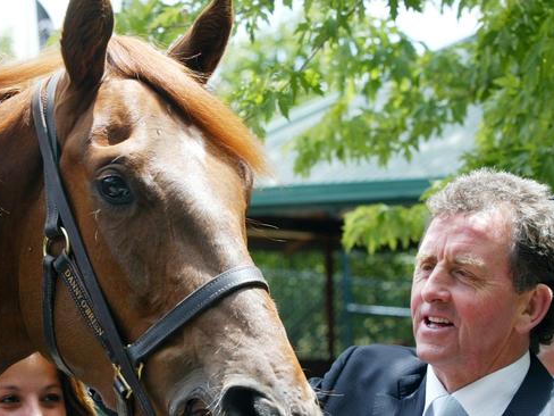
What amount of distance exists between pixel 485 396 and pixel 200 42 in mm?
1359

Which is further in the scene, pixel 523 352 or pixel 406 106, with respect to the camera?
pixel 406 106

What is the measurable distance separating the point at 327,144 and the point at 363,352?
373 cm

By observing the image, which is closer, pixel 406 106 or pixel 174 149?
pixel 174 149

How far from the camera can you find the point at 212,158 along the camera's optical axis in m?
2.84

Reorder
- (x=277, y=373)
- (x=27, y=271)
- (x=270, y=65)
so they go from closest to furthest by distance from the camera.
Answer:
1. (x=277, y=373)
2. (x=27, y=271)
3. (x=270, y=65)

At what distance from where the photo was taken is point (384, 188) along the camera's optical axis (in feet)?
30.7

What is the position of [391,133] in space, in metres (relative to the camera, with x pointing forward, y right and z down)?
(6.72, 0.72, -0.47)

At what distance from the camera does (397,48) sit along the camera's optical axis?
6037 millimetres

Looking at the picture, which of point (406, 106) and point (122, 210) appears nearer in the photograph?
point (122, 210)

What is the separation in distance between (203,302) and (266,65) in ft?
10.3

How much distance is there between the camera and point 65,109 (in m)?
2.93

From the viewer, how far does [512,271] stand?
9.84ft

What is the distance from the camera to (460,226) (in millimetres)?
3026

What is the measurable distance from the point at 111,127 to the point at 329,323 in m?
9.67

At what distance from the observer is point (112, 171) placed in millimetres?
2724

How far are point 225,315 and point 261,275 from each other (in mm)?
169

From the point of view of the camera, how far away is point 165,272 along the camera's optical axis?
8.72 ft

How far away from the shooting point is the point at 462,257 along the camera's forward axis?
2977mm

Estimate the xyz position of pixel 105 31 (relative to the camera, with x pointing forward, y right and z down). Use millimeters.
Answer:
(2894, -467, -480)

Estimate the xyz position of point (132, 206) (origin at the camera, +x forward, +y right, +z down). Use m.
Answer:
(2.71, -0.37, 0.00)

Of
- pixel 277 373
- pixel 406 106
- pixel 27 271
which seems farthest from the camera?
pixel 406 106

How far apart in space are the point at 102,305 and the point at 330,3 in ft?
8.87
